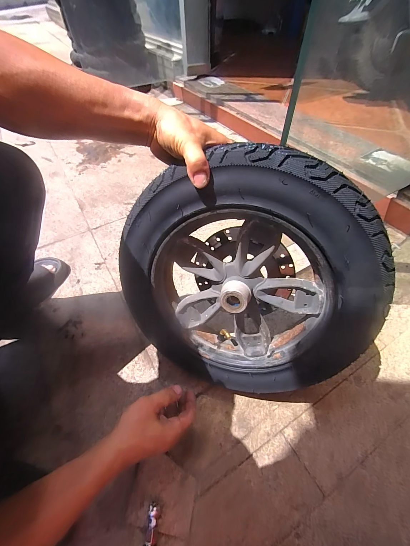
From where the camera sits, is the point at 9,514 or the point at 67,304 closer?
the point at 9,514

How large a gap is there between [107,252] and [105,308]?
192mm

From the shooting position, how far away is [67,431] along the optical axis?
1.413ft

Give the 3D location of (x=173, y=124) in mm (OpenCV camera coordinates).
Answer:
(-37, -174, 280)

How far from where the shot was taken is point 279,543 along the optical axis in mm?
339

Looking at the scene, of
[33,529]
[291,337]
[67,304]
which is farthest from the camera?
[67,304]

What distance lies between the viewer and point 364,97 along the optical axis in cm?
106.5

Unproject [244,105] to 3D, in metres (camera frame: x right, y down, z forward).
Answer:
(0.189, -0.796, 1.140)

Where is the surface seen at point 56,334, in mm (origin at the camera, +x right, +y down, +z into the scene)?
(-337, 139, 544)

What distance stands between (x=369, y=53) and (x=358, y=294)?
123.7cm

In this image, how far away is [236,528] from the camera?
349 millimetres

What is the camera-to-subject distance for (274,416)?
1.435 ft

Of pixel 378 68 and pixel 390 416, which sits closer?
pixel 390 416

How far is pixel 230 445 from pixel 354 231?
39.2 cm

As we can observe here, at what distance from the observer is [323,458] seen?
15.65 inches

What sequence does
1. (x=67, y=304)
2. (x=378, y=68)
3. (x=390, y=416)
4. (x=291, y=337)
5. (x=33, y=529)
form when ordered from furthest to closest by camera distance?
(x=378, y=68)
(x=67, y=304)
(x=390, y=416)
(x=291, y=337)
(x=33, y=529)

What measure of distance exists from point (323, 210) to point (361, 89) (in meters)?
1.24

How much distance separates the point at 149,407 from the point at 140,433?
0.03 m

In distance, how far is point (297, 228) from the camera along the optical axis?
285 millimetres

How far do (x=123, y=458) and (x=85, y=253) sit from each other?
0.56 metres

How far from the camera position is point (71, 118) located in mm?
276

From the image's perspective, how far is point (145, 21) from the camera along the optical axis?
1.73 metres
